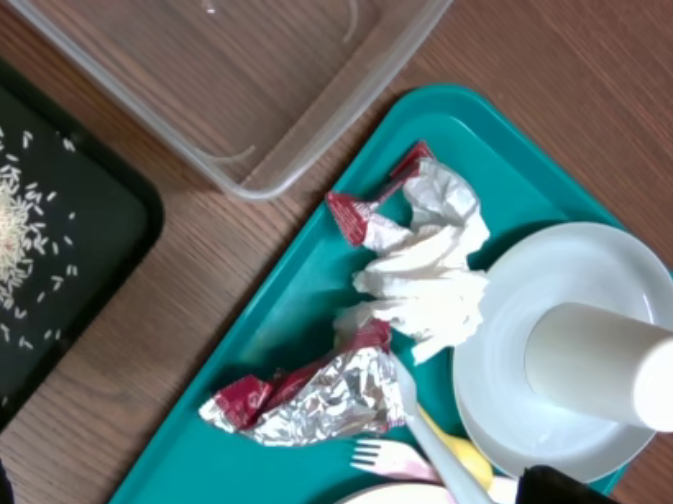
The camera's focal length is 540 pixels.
Q1. The yellow spoon at (x=465, y=452) never gets reached by a sideways scan starting at the image centre if the scan goes which way, left or right?
A1. left

Q2. Which way, left or right, should the yellow spoon at (x=465, y=452) be pushed, as seen from the camera, to bring it to the middle of the picture?
A2. left

